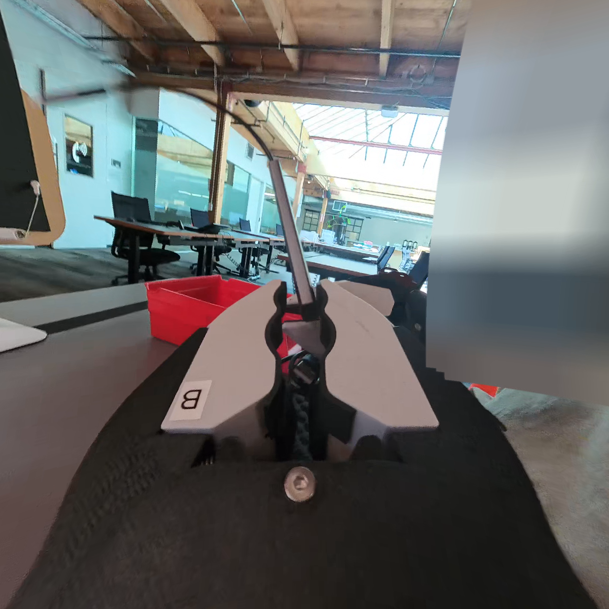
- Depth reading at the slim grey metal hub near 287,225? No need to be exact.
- 6in
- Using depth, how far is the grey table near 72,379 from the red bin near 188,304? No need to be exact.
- 7in
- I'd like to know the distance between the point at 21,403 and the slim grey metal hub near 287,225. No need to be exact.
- 15in
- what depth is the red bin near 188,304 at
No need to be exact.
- 17in
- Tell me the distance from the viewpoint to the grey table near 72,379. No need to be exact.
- 14in
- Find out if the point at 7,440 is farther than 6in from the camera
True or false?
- true
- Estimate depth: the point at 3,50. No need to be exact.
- 15in
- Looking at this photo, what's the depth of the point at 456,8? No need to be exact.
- 108in
